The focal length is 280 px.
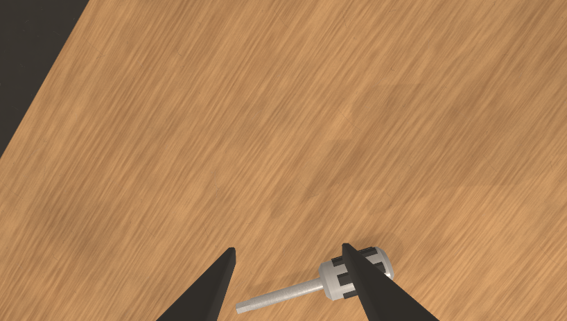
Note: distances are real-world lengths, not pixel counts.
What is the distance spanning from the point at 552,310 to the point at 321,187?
0.588 feet

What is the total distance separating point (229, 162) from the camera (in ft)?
0.593

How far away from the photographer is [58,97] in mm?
177

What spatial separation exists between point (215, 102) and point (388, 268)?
14.7 centimetres

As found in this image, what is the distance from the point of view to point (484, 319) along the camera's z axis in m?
0.191

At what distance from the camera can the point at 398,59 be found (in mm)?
173

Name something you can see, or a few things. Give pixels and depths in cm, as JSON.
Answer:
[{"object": "screwdriver", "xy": [328, 281], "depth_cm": 16.6}]

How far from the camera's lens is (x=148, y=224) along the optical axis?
186 mm

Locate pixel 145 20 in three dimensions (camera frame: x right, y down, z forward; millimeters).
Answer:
(-86, -88, 172)

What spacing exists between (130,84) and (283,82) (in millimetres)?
98

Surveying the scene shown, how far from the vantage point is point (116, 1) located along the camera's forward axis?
0.560 ft

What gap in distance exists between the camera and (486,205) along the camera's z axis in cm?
18.3

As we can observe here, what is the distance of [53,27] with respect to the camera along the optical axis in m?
1.034

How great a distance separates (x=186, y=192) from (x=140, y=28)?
4.24 inches

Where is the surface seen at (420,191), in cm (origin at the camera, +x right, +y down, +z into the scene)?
(9.0, 2.0, 18.2)
